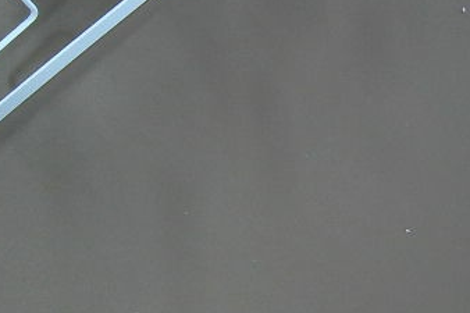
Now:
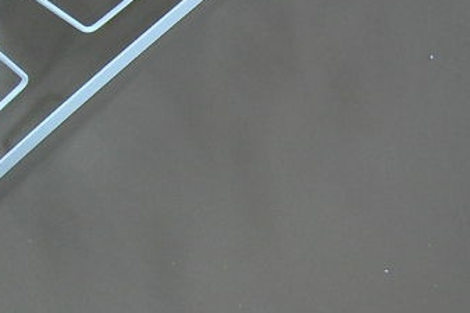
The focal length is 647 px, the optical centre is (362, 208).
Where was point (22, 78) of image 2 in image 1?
[32, 11]
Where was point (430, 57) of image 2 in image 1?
[462, 10]
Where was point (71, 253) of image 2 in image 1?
[78, 199]
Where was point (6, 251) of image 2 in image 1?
[10, 193]
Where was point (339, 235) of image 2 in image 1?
[360, 192]
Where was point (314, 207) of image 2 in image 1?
[335, 162]
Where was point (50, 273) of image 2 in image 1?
[56, 218]
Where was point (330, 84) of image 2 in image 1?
[356, 33]
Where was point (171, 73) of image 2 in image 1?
[189, 13]
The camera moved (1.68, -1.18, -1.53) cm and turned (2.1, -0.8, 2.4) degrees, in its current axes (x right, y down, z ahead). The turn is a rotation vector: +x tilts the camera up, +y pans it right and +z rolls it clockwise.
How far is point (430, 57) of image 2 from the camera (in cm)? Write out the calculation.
Match in image 1: (462, 10)
Lens distortion: small
Corrected for the turn = (462, 10) rotated by (-2.1, 0.8, -2.4) degrees = (462, 31)
Disparity in x = 462 − 430 = 32 px
Pixels from centre = 462 − 362 = 100 px
Depth = (focal length × move right − pixels from centre × move ahead) ÷ disparity = (647 × 1.68 − 100 × (-1.53)) ÷ 32 = (1086.96 − (-153)) ÷ 32 = 1239.96 ÷ 32 = 38.7 cm
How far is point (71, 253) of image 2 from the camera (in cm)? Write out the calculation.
Match in image 1: (78, 199)
Lens distortion: small
Corrected for the turn = (78, 199) rotated by (-2.1, 0.8, -2.4) degrees = (89, 234)
Disparity in y = 234 − 253 = -19 px
Pixels from centre = 234 − 208 = 26 px
Depth = (focal length × move down − pixels from centre × move ahead) ÷ disparity = (647 × (-1.18) − 26 × (-1.53)) ÷ (-19) = (-763.46 − (-39.78)) ÷ (-19) = -723.68 ÷ (-19) = 38.1 cm
